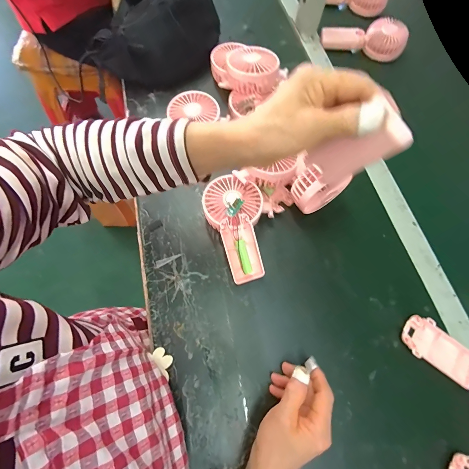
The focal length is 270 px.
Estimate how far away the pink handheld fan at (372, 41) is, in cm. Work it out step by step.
Opposite edges: (322, 28), (405, 48)
Physical span ≈ 19.3 cm
Apparent span = √((405 - 322)² + (48 - 28)²) = 85 px
Depth = focal length · physical span / apparent span = 270 · 19.3 / 85 = 61.3 cm
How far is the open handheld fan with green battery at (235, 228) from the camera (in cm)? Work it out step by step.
Opposite edges: (222, 175), (257, 279)
Physical span ≈ 15.8 cm
Apparent span = √((257 - 222)² + (279 - 175)²) = 110 px
Depth = focal length · physical span / apparent span = 270 · 15.8 / 110 = 38.8 cm
